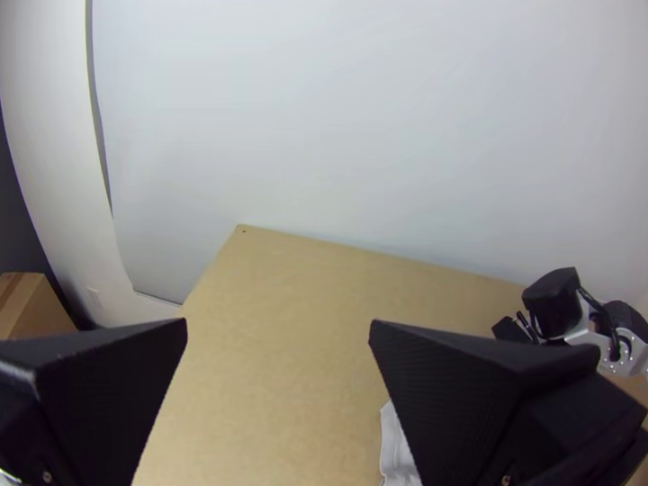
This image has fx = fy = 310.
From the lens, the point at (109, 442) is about 2 inches away.
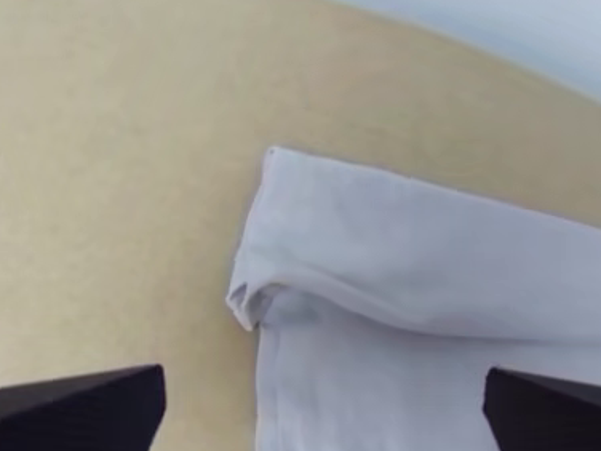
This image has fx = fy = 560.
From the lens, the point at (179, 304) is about 10 inches away.
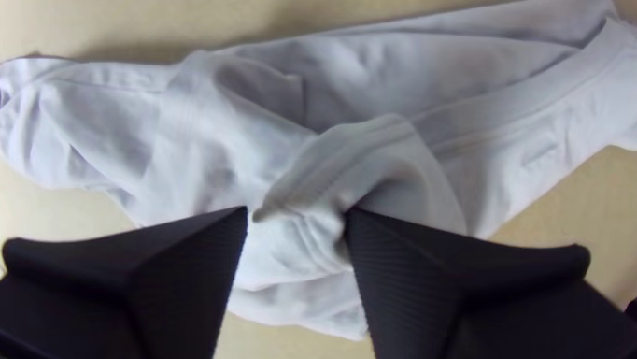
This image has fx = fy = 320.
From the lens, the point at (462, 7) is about 7 inches away.
